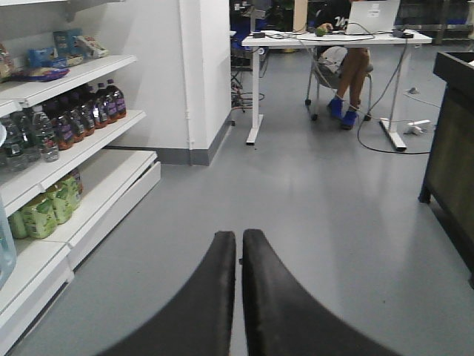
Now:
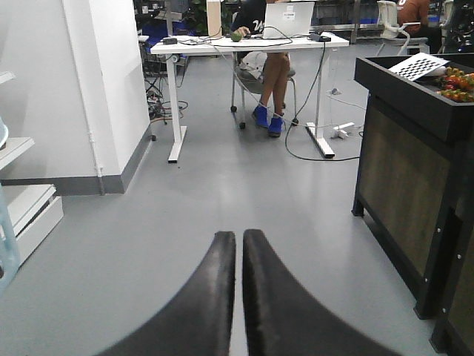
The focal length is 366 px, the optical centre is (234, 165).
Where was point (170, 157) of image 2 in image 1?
[248, 140]
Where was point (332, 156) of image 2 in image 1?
[404, 150]
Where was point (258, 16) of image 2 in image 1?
[340, 13]
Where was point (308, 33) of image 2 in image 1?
[391, 29]
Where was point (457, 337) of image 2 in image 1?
out of view
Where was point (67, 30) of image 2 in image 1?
[178, 23]
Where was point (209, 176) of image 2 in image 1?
[283, 158]
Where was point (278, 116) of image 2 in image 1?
[354, 109]
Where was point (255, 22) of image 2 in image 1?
[337, 18]
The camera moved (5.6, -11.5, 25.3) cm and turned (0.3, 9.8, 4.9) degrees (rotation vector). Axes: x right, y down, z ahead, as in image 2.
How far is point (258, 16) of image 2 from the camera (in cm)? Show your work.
Same point in image 1: (340, 13)
Lens distortion: small
With the camera's turn undone = (340, 13) rotated by (-0.3, -9.8, -4.9) degrees = (262, 14)
Parallax in x = 262 - 258 = 4 px, too small to triangulate
Depth by eye ≈ 268.4 cm
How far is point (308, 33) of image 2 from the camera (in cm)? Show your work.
Same point in image 1: (391, 29)
Lens distortion: small
With the camera's turn undone = (391, 29) rotated by (-0.3, -9.8, -4.9) degrees = (310, 29)
Parallax in y = 29 - 33 = -4 px, too small to triangulate
Depth by eye ≈ 246.5 cm
